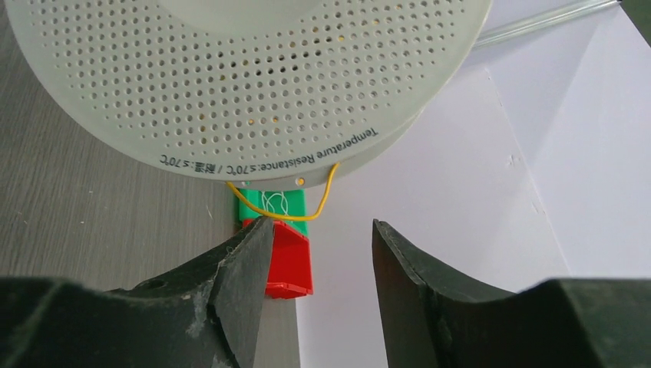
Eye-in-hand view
* **jaw tips to the white perforated spool @ (245, 91) forward along the tool axis:** 2.2 centimetres
* **the white perforated spool @ (245, 91) L/R of the jaws:** Left
